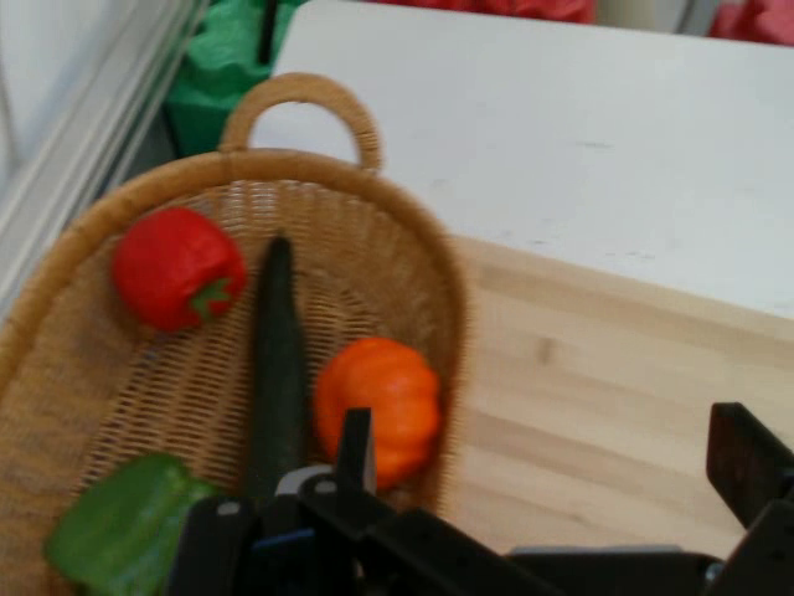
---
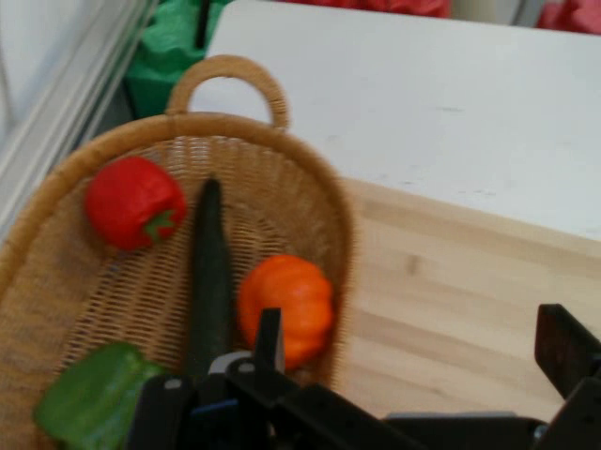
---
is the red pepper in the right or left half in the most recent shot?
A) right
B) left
B)
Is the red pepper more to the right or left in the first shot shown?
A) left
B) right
A)
